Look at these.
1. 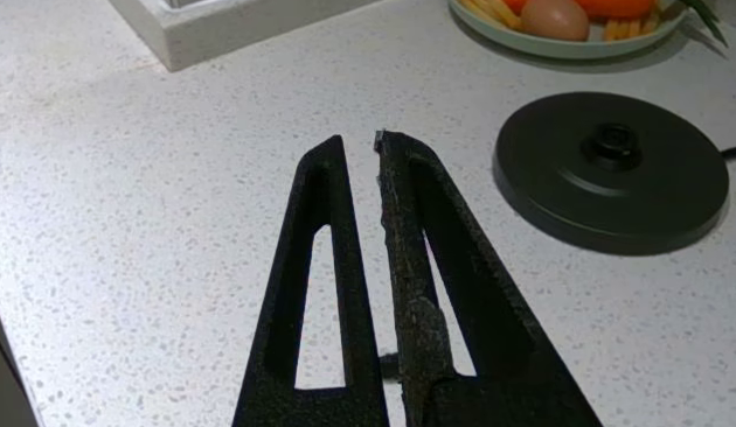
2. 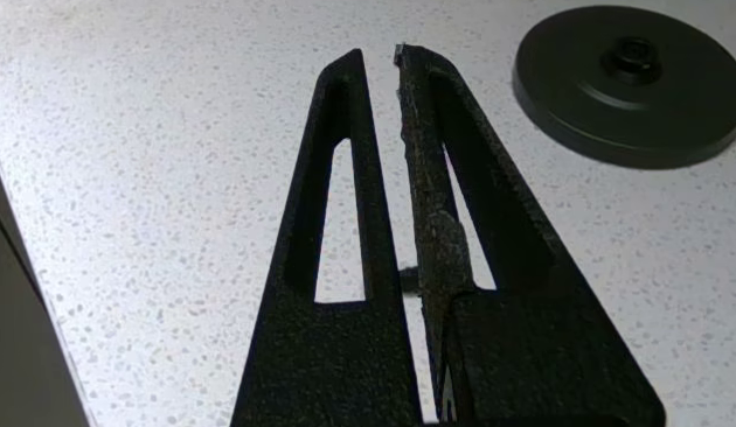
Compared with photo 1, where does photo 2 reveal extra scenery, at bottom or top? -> bottom
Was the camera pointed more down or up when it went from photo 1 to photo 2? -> down
